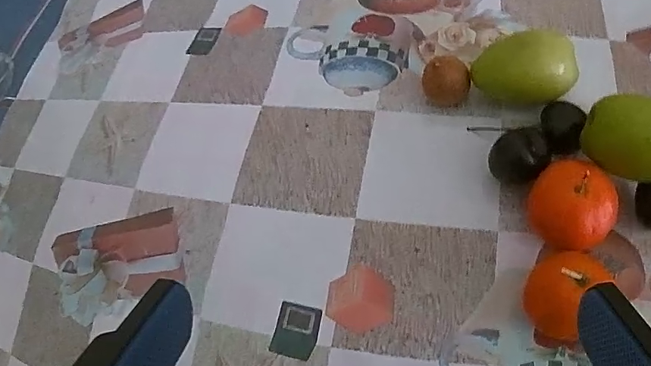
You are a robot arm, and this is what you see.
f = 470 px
To grasp the small brown fruit @ (445, 81), what opening width is needed? A rough figure will do. Write numbers in words.
Answer: twenty-five millimetres
